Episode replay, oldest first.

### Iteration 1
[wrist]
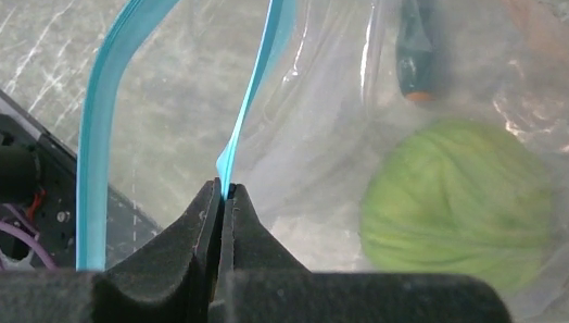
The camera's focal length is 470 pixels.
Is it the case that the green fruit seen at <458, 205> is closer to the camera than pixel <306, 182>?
Yes.

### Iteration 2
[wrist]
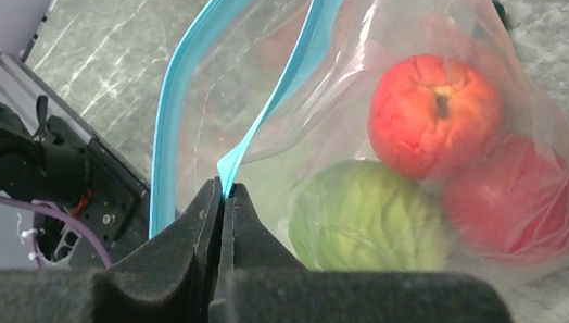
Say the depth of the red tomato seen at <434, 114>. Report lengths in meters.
Approximately 0.237 m.

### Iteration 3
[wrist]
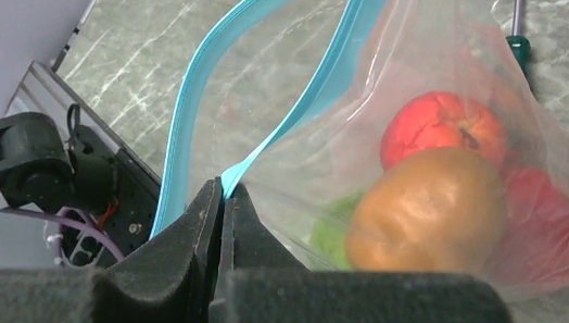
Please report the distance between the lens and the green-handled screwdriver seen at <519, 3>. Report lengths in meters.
Approximately 0.358 m.
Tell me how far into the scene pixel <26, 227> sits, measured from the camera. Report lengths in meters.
Approximately 0.610 m.
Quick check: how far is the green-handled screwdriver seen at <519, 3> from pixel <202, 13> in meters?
Approximately 0.328 m.
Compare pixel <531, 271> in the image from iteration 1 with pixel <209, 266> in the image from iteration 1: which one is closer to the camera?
Pixel <209, 266> in the image from iteration 1.
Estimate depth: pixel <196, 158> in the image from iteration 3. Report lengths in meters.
Approximately 0.494 m.
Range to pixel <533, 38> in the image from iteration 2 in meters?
Approximately 0.328 m.
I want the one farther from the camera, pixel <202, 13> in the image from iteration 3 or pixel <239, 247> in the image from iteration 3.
Pixel <202, 13> in the image from iteration 3.
